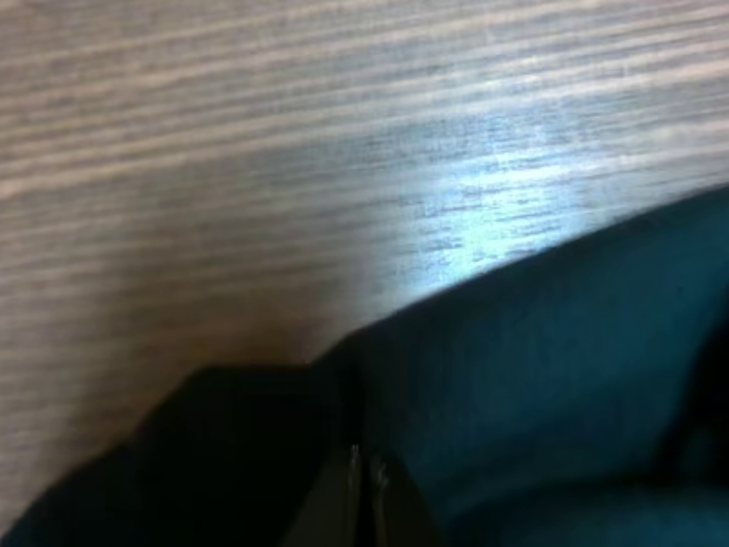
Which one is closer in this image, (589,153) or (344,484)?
(344,484)

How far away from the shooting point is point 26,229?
0.417 feet

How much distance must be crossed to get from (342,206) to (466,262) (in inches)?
1.15

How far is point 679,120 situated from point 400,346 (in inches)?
3.09

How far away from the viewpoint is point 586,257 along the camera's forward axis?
125 millimetres

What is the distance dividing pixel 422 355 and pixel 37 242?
0.282ft

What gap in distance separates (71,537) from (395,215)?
0.314 ft

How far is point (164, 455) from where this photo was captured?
12.4 centimetres

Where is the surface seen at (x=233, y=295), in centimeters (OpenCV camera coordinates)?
(-2.8, 0.5, 12.7)

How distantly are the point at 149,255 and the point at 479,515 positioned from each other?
0.293 ft

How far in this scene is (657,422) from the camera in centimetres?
12.7

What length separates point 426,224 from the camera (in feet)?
0.42

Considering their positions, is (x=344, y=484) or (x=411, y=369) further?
(x=411, y=369)

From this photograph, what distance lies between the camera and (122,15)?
0.13m

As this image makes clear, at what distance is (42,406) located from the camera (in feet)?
0.41

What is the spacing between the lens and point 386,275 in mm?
127

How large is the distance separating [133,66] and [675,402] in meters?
0.14

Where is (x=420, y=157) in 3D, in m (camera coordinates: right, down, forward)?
(0.012, -0.025, 0.128)

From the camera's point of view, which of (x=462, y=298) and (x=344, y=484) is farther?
(x=462, y=298)

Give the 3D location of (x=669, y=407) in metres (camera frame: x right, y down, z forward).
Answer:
(0.066, 0.029, 0.127)

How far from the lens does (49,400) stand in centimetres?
12.6
